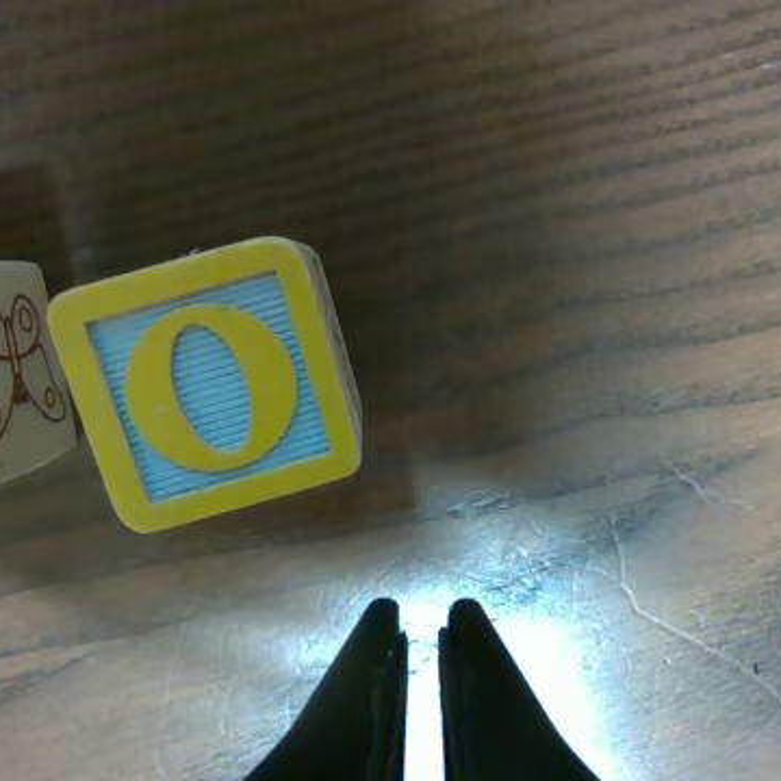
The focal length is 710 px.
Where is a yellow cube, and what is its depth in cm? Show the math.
Position in the image: (198, 339)
Endpoints: (176, 261), (245, 506)
Apparent span = √((245 − 176)² + (506 − 261)²) = 255 px
Actual span ≈ 3.0 cm
Distance = focal length × actual span / apparent span = 710 × 3.0 / 255 = 8.4 cm
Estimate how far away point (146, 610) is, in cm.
11.7
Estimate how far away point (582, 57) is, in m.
0.107
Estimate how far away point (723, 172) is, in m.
0.112
